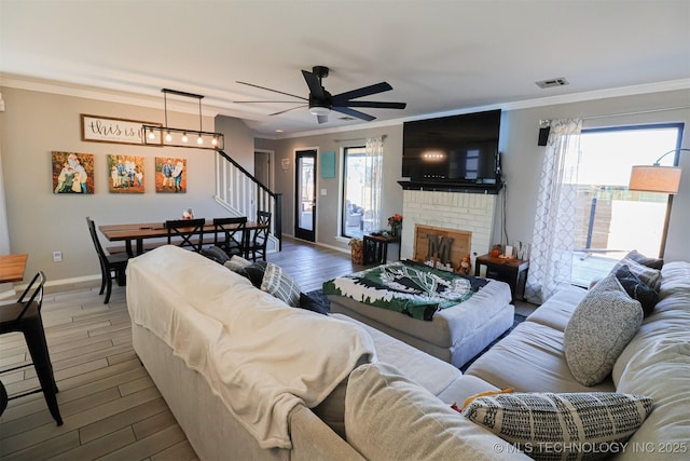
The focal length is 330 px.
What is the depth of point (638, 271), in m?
2.273
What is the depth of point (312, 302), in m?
2.113
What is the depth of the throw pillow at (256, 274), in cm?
219.5
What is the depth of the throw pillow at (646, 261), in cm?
275.4
